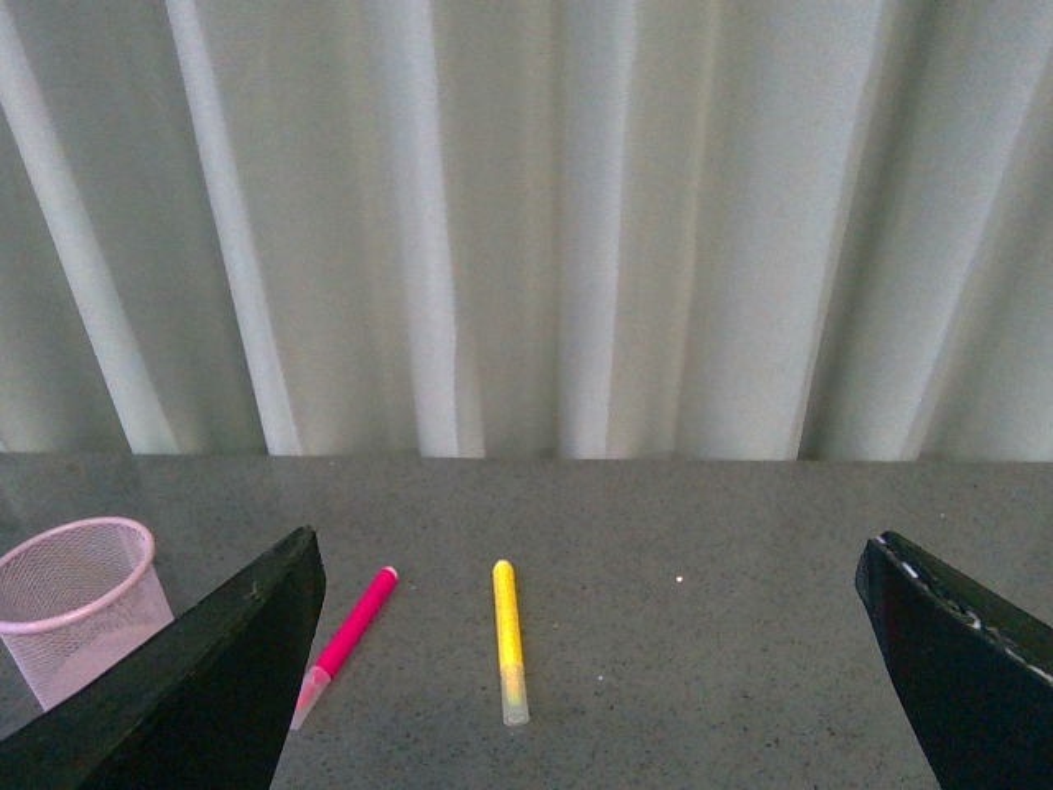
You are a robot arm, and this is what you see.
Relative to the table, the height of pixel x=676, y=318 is 13.0 cm.
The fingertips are 28.6 cm off the table.
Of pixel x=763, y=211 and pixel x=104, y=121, pixel x=763, y=211 is lower.
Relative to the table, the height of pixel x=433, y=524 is 0.0 cm.
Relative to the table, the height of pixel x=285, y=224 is 22.9 cm.
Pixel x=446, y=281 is 18.4 cm above the table.
